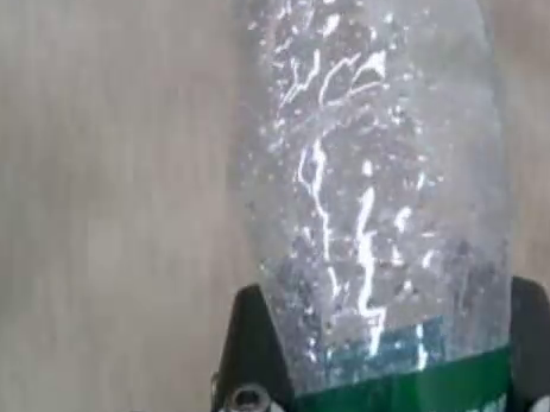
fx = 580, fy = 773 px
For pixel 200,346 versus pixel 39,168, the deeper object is pixel 39,168.
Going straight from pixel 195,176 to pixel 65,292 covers 10.1 centimeters.
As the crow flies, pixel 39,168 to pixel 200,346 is 15.7 centimeters.
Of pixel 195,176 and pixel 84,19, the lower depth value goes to pixel 195,176.
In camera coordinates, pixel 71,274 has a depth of 36.2 centimeters.
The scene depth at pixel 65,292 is 35.6 centimeters.
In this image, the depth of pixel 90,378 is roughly 32.7 centimeters.
